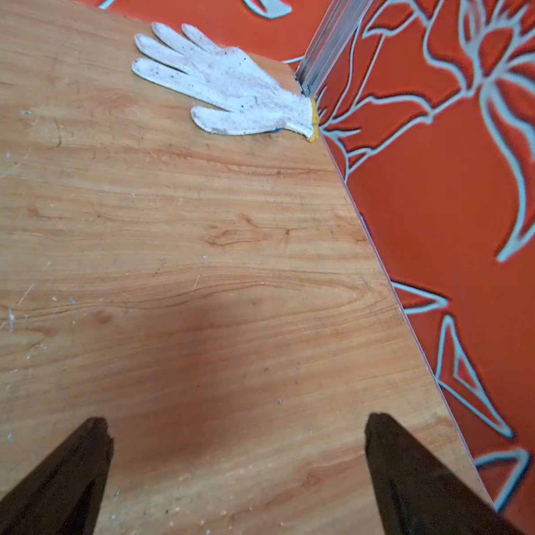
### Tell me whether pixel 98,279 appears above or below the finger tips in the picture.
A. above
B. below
A

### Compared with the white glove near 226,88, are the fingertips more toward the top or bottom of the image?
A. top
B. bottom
B

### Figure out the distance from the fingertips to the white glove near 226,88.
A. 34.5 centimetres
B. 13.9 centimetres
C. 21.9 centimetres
A

